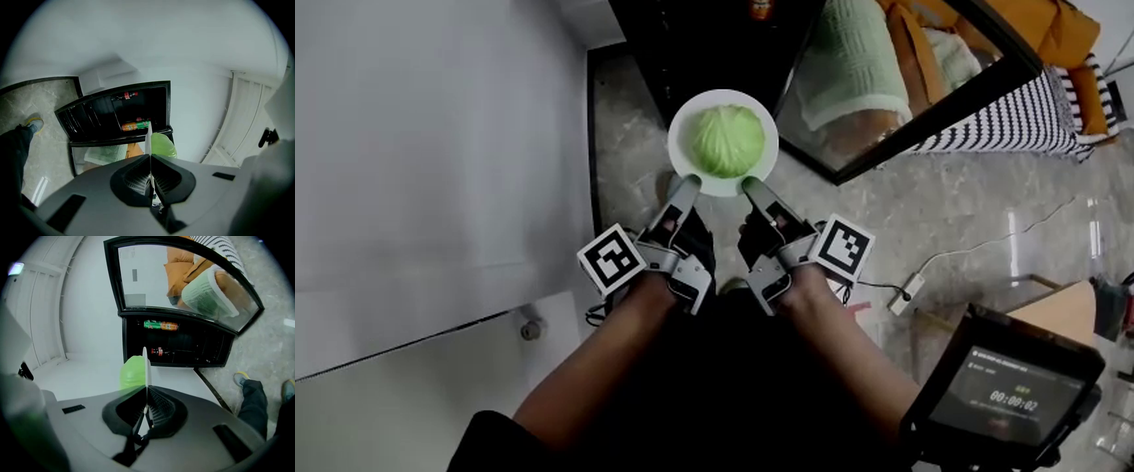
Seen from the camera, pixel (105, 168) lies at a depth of 55 mm.
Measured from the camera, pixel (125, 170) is 58 mm away.
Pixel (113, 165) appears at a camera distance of 62 mm.
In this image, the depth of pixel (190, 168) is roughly 54 mm.
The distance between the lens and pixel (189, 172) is 46 mm.
